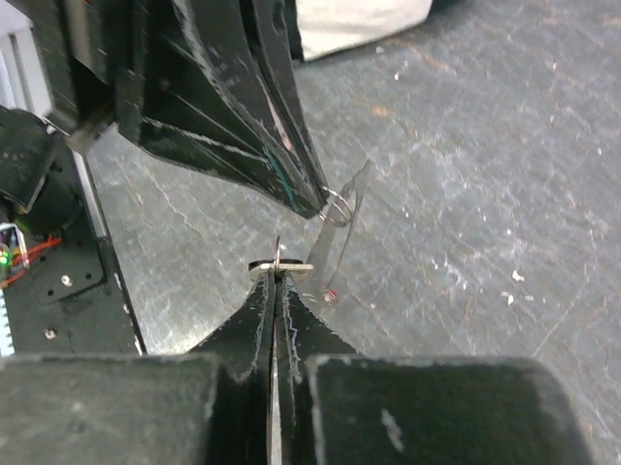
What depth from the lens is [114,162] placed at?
1.535 ft

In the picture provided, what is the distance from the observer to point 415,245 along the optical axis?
0.426 metres

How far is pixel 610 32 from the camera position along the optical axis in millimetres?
536

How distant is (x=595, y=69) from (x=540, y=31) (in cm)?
7.9

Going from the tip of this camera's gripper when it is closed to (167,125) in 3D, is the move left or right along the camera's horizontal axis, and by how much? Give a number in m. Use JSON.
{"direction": "left", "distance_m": 0.039}

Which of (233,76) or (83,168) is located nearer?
(233,76)

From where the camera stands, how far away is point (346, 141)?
476mm

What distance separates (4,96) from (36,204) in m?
0.236

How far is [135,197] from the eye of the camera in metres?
0.449

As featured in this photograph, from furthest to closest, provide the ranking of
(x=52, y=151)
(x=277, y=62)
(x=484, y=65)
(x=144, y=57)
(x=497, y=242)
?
(x=484, y=65) → (x=497, y=242) → (x=52, y=151) → (x=277, y=62) → (x=144, y=57)

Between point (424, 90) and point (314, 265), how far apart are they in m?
0.254

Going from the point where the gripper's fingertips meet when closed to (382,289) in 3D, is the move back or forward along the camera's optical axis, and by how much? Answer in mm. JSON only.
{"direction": "forward", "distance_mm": 260}

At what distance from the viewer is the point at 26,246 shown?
41.7 centimetres

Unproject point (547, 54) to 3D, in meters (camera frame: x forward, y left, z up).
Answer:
(0.524, -0.284, 0.214)

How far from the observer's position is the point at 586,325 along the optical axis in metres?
0.396

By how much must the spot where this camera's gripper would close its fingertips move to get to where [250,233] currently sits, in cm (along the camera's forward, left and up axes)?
(28.3, 5.0, 1.6)

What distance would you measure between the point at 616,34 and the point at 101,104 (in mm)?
622

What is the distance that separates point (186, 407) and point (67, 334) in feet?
1.404

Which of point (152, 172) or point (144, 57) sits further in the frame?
point (152, 172)

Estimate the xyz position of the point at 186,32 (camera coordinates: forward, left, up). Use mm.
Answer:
(100, 30, 49)

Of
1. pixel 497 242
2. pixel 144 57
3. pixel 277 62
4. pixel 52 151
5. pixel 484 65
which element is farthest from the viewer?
pixel 484 65

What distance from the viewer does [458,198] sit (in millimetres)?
447

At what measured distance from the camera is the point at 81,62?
11.4 centimetres

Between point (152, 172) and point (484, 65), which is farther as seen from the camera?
point (484, 65)

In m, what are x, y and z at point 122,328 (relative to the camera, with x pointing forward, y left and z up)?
(0.391, 0.181, -0.093)

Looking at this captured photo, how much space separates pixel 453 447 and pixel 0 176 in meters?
0.388

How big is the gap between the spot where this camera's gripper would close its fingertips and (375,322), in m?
0.266
